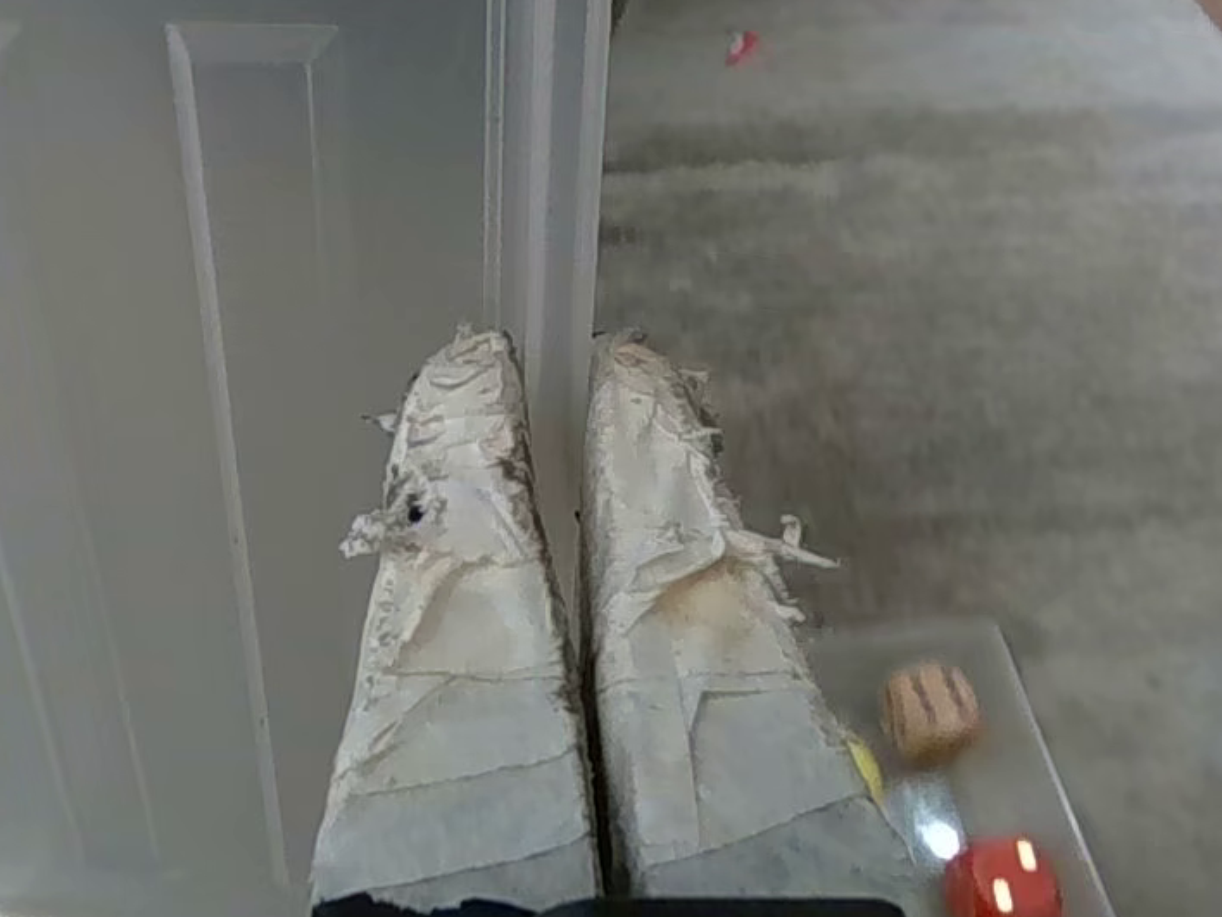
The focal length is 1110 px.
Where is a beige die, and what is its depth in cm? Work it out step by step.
Position in the image: (929, 710)
Edges: (917, 662), (943, 765)
Size in pixels = sqrt((943 - 917)^2 + (765 - 662)^2) = 106 px
True size: about 6.5 cm
Depth = focal length * true size / size in pixels = 1110 * 6.5 / 106 = 68.1 cm
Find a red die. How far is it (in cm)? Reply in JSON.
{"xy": [1001, 890], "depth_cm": 62.7}
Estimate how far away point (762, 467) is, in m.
0.87
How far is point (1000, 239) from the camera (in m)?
1.02
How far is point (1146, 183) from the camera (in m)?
1.06
